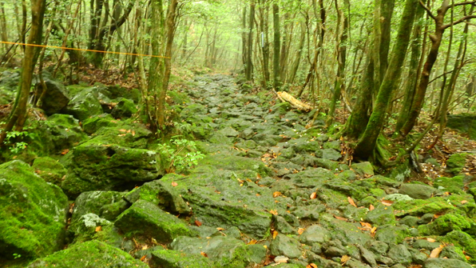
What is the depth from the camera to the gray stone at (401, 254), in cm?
362.7
